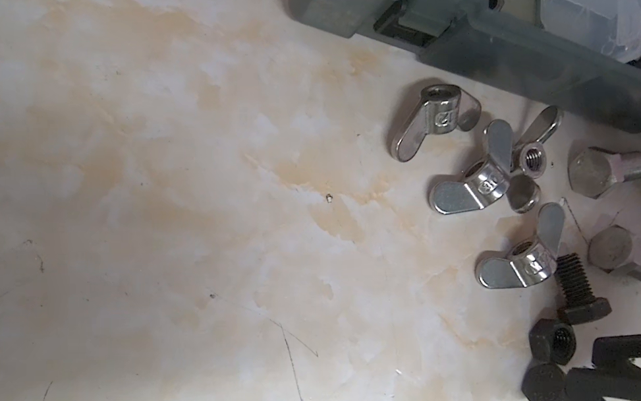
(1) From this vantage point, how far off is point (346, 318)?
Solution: approximately 19.4cm
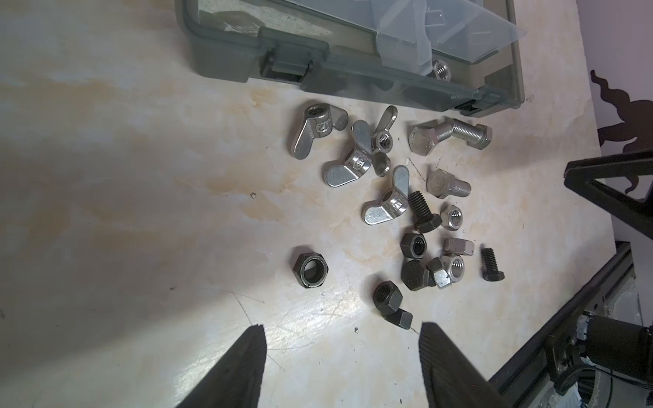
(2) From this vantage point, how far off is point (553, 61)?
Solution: approximately 39.5cm
